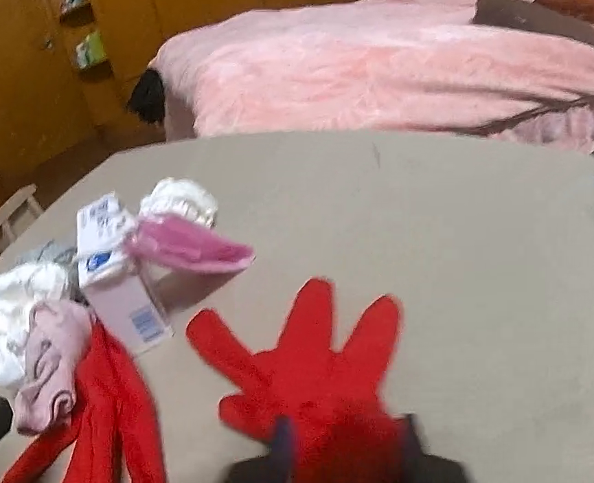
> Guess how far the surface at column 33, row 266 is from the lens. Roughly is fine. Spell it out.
Twenty centimetres
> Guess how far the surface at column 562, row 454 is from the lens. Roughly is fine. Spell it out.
Twelve centimetres
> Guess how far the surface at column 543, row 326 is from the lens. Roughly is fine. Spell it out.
Seventeen centimetres
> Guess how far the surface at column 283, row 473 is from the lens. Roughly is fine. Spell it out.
Nine centimetres
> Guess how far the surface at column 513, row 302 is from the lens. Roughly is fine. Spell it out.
Eighteen centimetres
